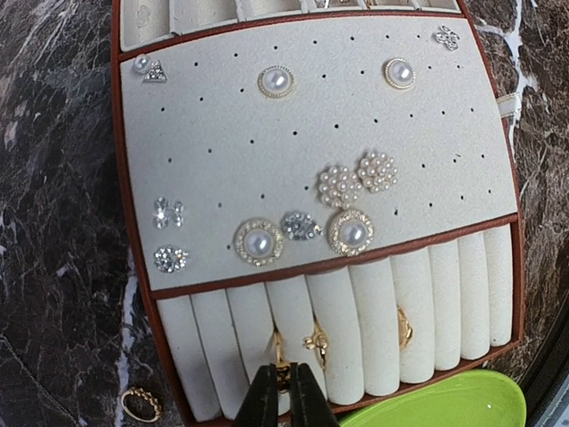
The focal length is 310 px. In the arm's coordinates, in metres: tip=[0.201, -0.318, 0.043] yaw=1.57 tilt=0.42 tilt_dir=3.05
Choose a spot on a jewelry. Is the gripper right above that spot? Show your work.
Jewelry: at (260, 244)
Going straight down, the gripper lands at: (284, 376)
Offset right in the image: about -0.007 m
Offset up in the image: about 0.045 m
Image right, in the arm's axes = (cos(yaw), sin(yaw)) = (cos(1.57), sin(1.57)) = (0.001, 1.000)
Image up, in the arm's axes = (-sin(yaw), cos(yaw)) = (-1.000, 0.001)
Move = offset right * image right + offset up * image up = -0.007 * (0.001, 1.000) + 0.045 * (-1.000, 0.001) = (-0.045, -0.007) m
Target = tip + move = (0.201, -0.318) + (-0.045, -0.007) = (0.156, -0.325) m
Length of the move = sqrt((-0.045)^2 + (-0.007)^2) = 0.046 m
Lined up (within 0.02 m)? 0.046 >= 0.02, so no
